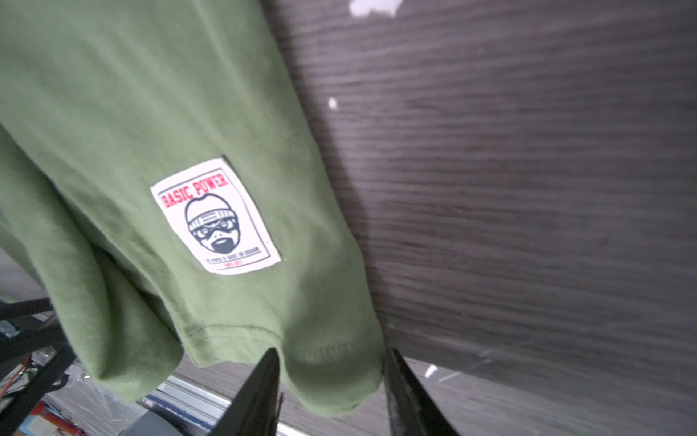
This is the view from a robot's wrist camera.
Depth-wise, the point at x=214, y=307 or the point at x=606, y=313: which comes first?

The point at x=606, y=313 is closer.

How far is the point at x=155, y=288 from me, looking through this camera?

Depth: 11.8 centimetres.

distance camera the point at x=64, y=194

Depth: 10.3 centimetres.

In this picture, how far from the camera is the point at x=414, y=401?

The depth is 6.8 centimetres.

